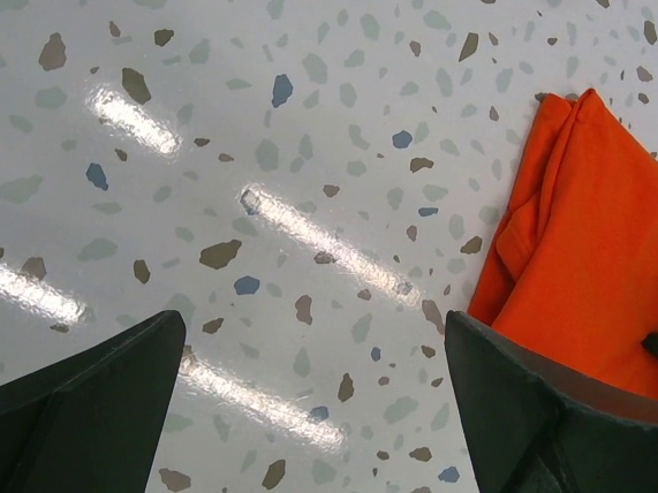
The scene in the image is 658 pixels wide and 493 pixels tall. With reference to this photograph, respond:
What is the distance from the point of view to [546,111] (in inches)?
13.55

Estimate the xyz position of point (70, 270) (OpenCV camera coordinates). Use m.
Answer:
(-0.142, 0.013, 0.248)

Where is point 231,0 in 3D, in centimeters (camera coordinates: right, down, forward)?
(-5.9, -14.9, 27.1)

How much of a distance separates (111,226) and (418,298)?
8.03 inches

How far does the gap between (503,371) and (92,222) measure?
9.12 inches

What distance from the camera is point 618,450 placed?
0.195 ft

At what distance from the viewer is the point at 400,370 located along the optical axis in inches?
12.47

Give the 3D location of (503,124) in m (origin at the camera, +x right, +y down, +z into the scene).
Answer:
(0.133, -0.093, 0.339)

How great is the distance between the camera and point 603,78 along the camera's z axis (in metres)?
0.371

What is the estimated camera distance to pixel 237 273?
0.911 feet

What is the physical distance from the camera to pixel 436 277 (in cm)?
32.4

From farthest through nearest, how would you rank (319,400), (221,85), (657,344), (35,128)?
(657,344), (319,400), (221,85), (35,128)

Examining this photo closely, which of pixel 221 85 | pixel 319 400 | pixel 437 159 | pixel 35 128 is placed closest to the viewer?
pixel 35 128

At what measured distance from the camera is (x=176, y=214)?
0.265 meters

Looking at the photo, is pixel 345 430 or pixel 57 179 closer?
pixel 57 179

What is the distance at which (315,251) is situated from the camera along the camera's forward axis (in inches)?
11.54

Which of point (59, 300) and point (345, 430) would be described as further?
point (345, 430)

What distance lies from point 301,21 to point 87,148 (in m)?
0.151

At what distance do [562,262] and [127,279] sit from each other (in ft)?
1.014

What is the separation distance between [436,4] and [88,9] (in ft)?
0.735

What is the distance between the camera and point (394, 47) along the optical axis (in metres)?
0.307

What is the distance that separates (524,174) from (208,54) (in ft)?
0.789

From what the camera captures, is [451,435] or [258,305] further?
[451,435]
